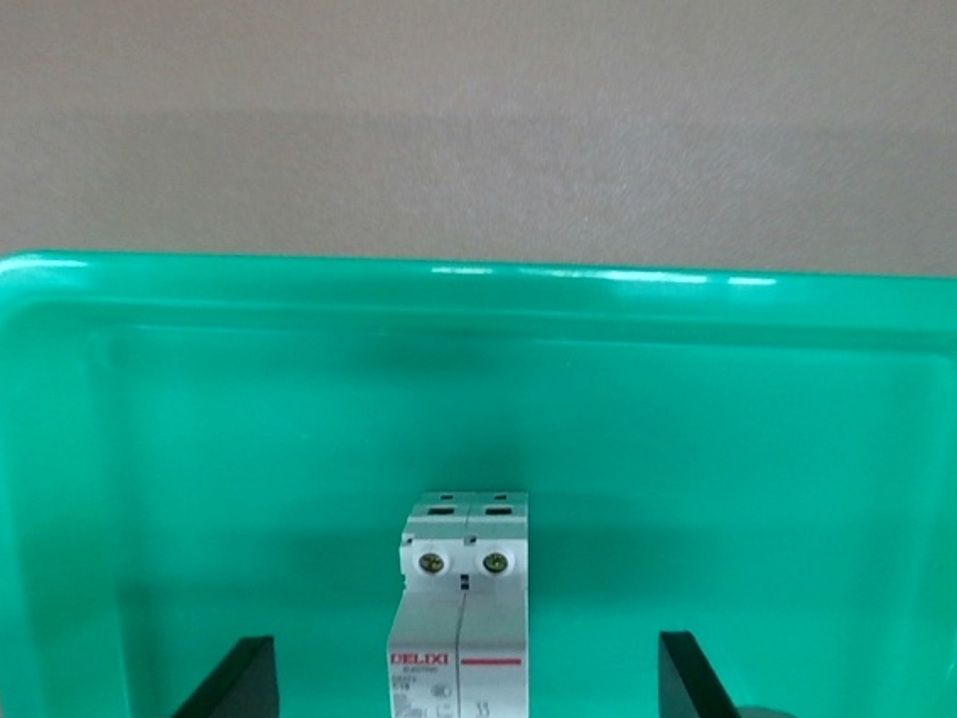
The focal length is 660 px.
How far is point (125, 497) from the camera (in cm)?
22.4
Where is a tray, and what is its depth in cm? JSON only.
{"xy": [846, 440], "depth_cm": 21.3}
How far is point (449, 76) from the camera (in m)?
0.190
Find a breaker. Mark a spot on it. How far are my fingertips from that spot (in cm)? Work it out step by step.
Where the fingertips would meet: pixel (467, 646), depth ≈ 16.4 cm
Breaker: pixel (463, 659), depth ≈ 16.2 cm
Ahead = object depth - fingertip depth = 16.2 - 16.4 = -0.2 cm
Right of the fingertips ≈ -0.1 cm
Down from the fingertips ≈ 0.3 cm
Distance = √(ahead² + right² + down²) = √((-0.2)² + (-0.1)² + 0.3²) = 0.4 cm
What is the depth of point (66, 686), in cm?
22.1
